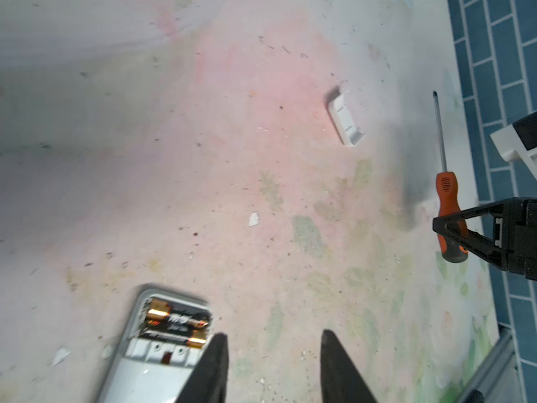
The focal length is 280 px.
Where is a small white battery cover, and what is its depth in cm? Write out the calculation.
Pixel: (344, 118)
Edge pixels: (335, 98), (356, 145)
Span in pixels = sqrt((356 - 335)**2 + (145 - 98)**2) = 51 px
Real span ~ 5.8 cm
Distance = focal length * real span / span in pixels = 280 * 5.8 / 51 = 31.8 cm
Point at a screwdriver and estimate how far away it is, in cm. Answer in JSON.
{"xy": [447, 192], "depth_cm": 38.5}
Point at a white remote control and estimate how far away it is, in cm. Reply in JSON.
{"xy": [147, 371], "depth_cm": 16.8}
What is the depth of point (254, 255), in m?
0.24
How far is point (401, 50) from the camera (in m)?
0.44
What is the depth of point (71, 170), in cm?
16.8
